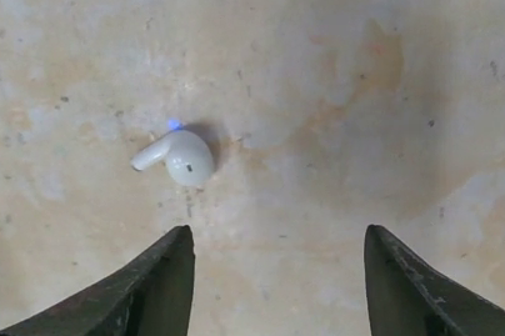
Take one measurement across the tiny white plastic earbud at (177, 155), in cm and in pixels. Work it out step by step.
Physical size ~ 2.4 cm
Edge pixels: (149, 146), (213, 167)
Size in pixels = sqrt((213 - 149)**2 + (167 - 146)**2) = 67 px
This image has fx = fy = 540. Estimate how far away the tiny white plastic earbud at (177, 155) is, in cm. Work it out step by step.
Depth = focal length * physical size / size in pixels = 540 * 2.4 / 67 = 19.3 cm
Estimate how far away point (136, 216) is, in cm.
20.2
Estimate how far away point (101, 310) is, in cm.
8.6
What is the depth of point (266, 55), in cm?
16.6
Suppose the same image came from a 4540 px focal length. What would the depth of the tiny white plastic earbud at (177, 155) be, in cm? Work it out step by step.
Depth = focal length * physical size / size in pixels = 4540 * 2.4 / 67 = 162.6 cm
